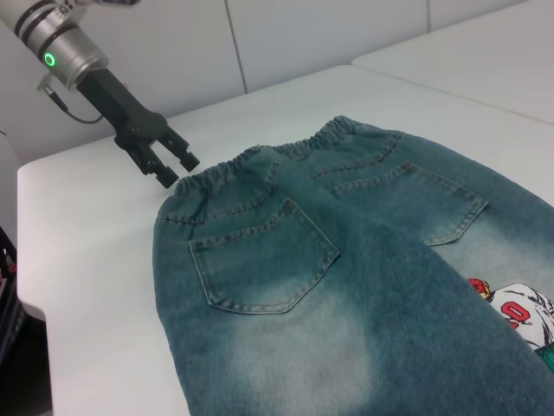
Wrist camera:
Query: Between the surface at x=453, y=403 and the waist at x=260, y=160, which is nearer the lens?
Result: the surface at x=453, y=403
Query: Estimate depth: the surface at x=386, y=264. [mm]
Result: 407 mm
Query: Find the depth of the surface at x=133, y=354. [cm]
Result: 39.8 cm
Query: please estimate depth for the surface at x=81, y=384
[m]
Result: 0.380 m
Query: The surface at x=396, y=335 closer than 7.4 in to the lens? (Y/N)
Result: N
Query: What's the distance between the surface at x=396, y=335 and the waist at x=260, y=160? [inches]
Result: 11.8 in
